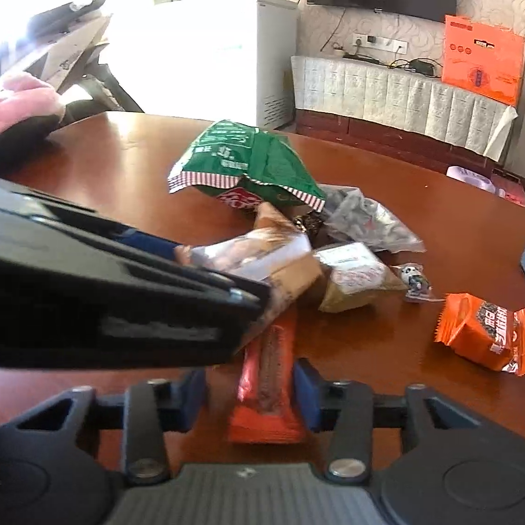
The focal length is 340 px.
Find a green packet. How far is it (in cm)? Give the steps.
Position in the image: (245, 166)
Endpoints: (184, 152), (316, 184)
Size in pixels = √((316 - 184)² + (184 - 152)²) = 136 px
Physical size ≈ 9.8 cm
Distance = focal length × physical size / size in pixels = 340 × 9.8 / 136 = 24.5 cm
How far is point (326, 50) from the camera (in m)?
1.838
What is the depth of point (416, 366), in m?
0.170
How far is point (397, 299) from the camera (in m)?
0.208
